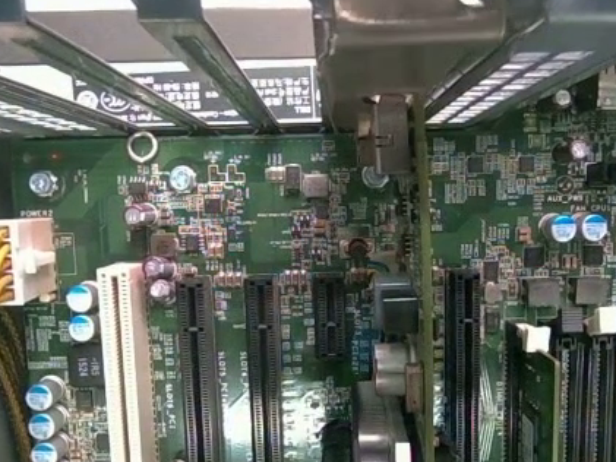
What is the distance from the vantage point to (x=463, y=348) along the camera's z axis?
0.556 ft

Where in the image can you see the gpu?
(420, 345)

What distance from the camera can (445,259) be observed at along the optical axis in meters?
0.176

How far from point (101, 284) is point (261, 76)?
0.077 metres

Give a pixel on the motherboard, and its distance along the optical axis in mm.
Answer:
(249,214), 178 mm

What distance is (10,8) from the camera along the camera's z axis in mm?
70

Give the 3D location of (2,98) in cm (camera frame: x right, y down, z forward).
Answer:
(-5.9, -2.6, 11.7)

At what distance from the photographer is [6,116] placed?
0.447 ft

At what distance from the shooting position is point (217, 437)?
0.180m

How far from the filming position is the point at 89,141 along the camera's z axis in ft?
0.585

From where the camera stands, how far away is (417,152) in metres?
0.109

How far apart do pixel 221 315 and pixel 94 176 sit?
2.23 inches

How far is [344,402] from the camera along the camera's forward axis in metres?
0.180

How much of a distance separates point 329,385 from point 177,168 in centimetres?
8.1

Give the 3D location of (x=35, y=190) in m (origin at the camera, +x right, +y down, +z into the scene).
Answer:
(-0.081, -0.012, 0.178)

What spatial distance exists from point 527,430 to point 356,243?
76 millimetres
